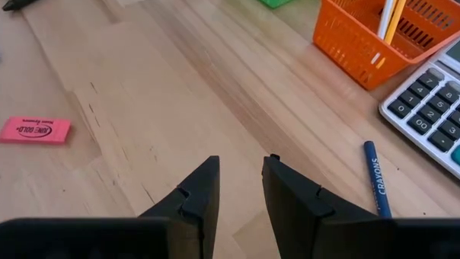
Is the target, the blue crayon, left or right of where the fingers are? right
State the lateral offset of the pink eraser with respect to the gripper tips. left by 153 mm
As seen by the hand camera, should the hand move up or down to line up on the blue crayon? down
